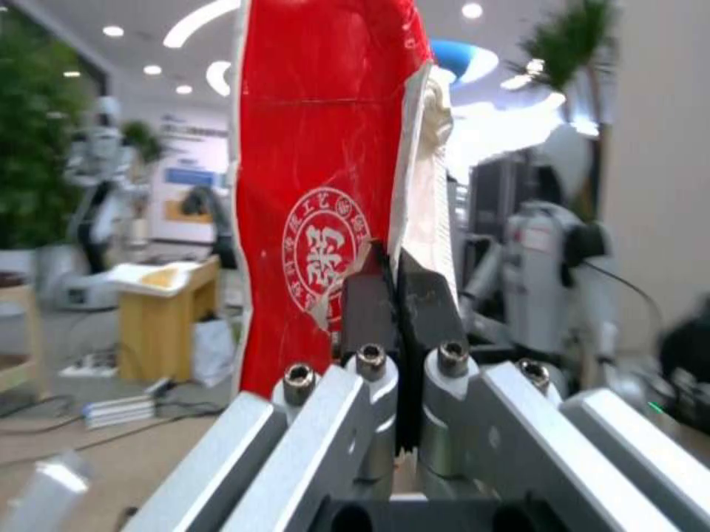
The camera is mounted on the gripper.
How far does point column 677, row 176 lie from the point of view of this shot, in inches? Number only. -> 60.7
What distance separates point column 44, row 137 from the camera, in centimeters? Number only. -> 210.7
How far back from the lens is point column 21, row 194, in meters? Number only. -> 1.994
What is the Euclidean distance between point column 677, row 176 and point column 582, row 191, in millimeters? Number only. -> 686
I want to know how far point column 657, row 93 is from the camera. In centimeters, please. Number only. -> 162.2
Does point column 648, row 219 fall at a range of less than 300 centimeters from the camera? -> yep
